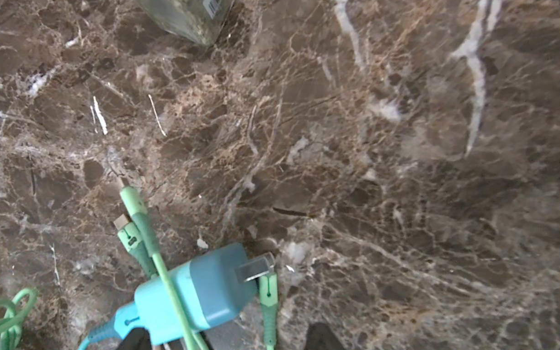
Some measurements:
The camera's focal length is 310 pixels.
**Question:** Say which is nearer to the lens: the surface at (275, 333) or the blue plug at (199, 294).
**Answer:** blue plug at (199, 294)

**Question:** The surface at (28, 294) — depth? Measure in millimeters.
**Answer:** 169

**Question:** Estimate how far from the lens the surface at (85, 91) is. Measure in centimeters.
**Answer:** 18.6

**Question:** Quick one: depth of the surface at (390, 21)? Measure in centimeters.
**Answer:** 16.5

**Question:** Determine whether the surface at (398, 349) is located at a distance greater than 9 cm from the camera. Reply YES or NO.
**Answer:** YES

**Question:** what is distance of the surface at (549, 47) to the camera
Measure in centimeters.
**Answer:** 15.6

